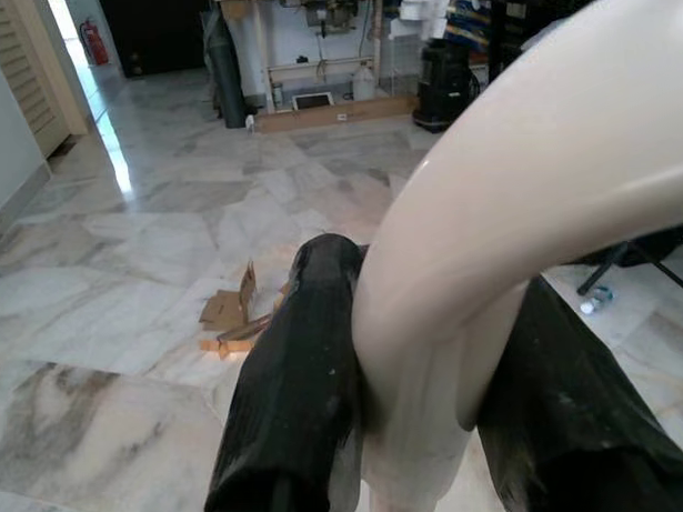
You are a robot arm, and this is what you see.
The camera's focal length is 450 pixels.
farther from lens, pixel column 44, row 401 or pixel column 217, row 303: pixel column 217, row 303
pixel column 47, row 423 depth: 100.0 centimeters
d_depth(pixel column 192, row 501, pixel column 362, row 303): 77.1 centimeters
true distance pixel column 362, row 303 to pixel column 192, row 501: 93.5 centimeters
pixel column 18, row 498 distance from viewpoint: 86.8 centimeters
